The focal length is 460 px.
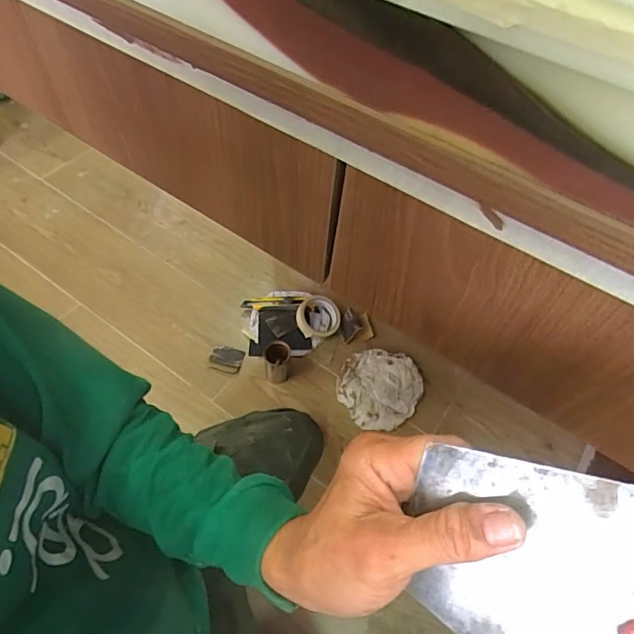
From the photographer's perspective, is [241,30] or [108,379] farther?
[108,379]

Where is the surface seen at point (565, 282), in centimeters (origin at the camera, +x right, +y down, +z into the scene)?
(13.3, -1.8, 24.7)

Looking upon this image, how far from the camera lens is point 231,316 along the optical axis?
107.2 centimetres

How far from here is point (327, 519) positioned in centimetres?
22.3

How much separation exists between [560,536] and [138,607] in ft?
1.055

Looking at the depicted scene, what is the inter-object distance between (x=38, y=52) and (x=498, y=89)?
40.7 cm

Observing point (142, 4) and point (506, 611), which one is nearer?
point (506, 611)

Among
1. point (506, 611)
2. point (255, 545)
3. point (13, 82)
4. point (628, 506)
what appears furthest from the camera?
point (13, 82)

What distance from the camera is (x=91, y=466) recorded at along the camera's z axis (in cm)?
34.0

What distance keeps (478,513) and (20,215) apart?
53.64 inches

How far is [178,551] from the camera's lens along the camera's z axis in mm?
327

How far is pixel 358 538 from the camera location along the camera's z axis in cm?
20.6

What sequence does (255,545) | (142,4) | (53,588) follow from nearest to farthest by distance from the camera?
1. (255,545)
2. (142,4)
3. (53,588)

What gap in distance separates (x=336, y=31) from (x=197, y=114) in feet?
0.474

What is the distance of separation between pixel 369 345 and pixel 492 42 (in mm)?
892

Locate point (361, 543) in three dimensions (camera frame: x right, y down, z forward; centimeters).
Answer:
(2.0, 10.0, 20.4)

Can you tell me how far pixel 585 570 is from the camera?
0.188 m

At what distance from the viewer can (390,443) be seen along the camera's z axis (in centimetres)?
22.7

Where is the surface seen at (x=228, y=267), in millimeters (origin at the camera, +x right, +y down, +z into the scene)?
(-223, -125, 1167)

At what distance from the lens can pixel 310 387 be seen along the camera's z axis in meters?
0.984

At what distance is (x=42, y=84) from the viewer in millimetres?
435

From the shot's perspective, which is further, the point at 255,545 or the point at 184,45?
the point at 184,45

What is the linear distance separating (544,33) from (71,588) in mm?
422
